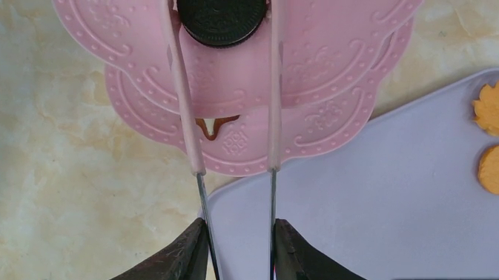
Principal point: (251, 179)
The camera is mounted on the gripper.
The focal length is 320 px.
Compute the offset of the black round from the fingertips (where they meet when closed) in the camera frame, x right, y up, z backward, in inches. (-0.4, 4.0, -0.6)
